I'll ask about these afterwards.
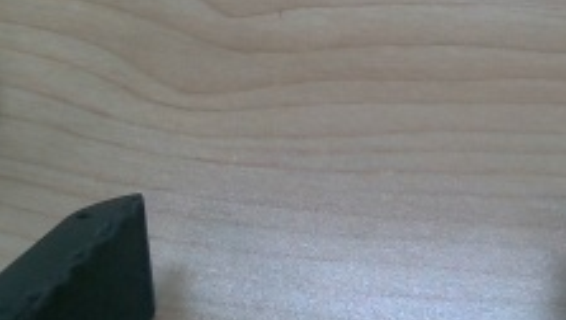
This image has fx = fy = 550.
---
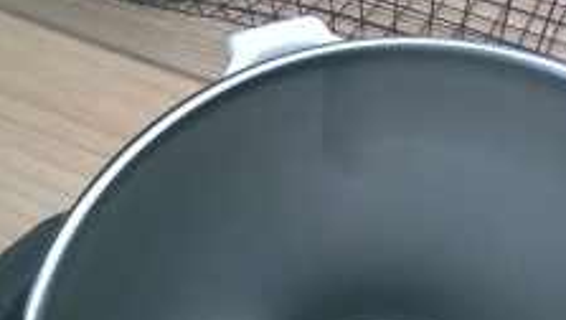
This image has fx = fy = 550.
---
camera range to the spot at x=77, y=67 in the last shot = 25.6 centimeters
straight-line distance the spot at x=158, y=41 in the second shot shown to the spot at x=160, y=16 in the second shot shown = 2.0 centimeters
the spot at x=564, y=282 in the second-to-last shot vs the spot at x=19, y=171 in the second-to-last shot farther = the spot at x=19, y=171 in the second-to-last shot
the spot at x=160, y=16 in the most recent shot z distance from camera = 27.4 centimeters
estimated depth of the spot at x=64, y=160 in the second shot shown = 22.1 centimeters
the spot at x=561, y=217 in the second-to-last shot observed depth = 11.1 centimeters
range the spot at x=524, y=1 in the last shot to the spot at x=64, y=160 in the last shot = 20.8 centimeters
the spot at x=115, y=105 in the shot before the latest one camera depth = 13.3 centimeters
